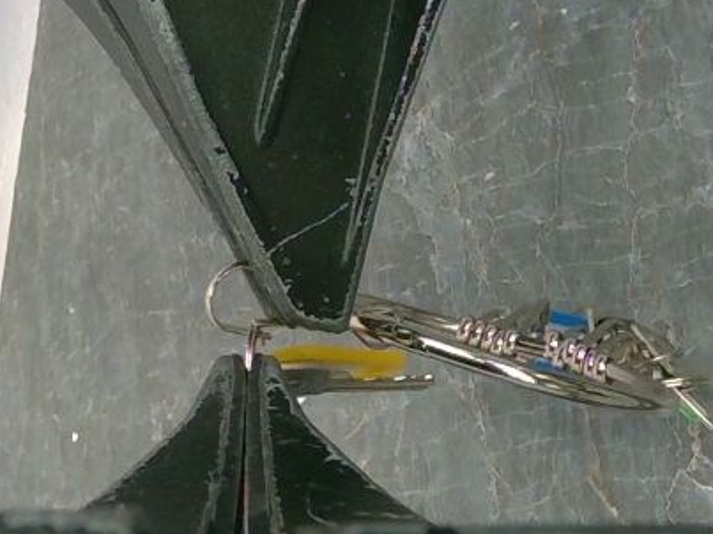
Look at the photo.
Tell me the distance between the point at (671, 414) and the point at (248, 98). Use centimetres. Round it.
24 cm.
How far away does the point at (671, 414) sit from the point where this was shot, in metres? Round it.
0.31 m.
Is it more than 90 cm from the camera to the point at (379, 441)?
No.
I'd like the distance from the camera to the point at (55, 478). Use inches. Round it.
22 in.
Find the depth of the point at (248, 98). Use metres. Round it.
0.13 m.
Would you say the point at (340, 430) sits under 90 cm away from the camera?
Yes.
